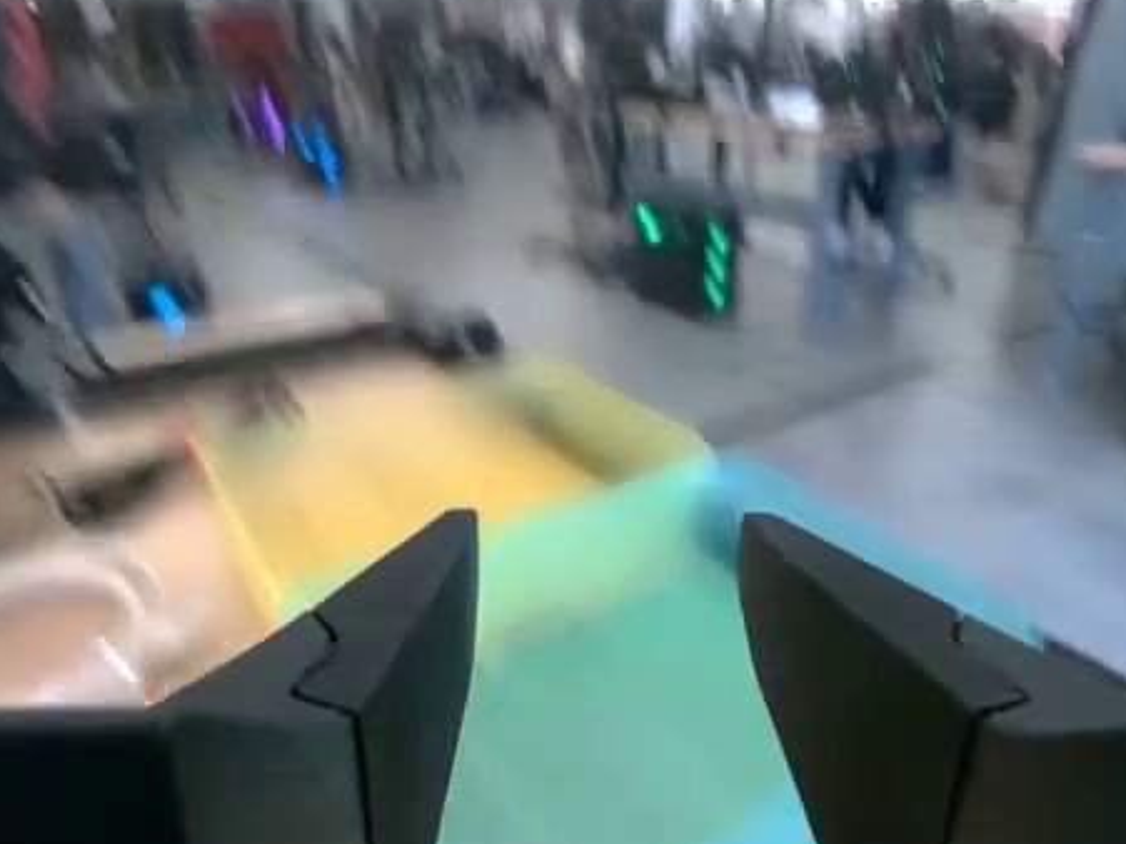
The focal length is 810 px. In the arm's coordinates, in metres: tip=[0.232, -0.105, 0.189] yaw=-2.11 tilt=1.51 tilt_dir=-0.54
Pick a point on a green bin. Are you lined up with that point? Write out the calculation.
Green bin: at (620, 690)
Spot straight below the gripper: below the image
Error right in the image ≈ 0.022 m
Error up in the image ≈ 0.193 m
Image right, in the arm's axes = (cos(yaw), sin(yaw)) = (cos(-2.11), sin(-2.11)) = (-0.513, -0.858)
Image up, in the arm's axes = (-sin(yaw), cos(yaw)) = (0.858, -0.513)
Move = error right · image right + error up · image up = 0.022 · (-0.513, -0.858) + 0.193 · (0.858, -0.513) = (0.154, -0.118) m
New position = tip + move = (0.232, -0.105) + (0.154, -0.118) = (0.386, -0.223) m
Distance to move = √(0.154² + (-0.118)²) = 0.194 m
Lined up (within 0.02 m)? 0.194 ≥ 0.02, so no
